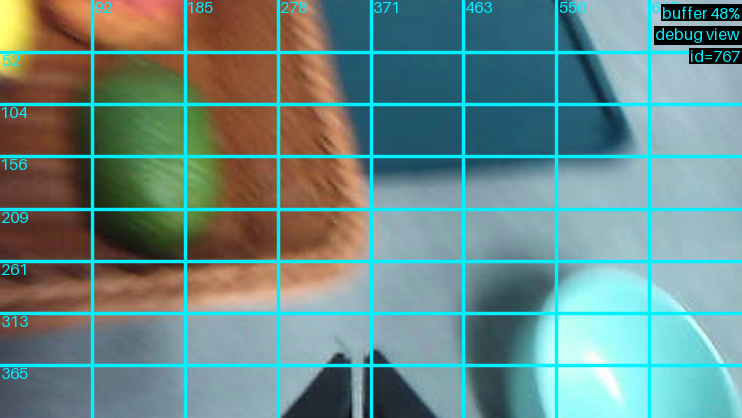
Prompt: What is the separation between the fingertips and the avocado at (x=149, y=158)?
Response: 6.9 inches

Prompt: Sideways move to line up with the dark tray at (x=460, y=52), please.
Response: right 2.5 inches

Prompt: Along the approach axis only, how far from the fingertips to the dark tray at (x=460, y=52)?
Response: 14.7 inches

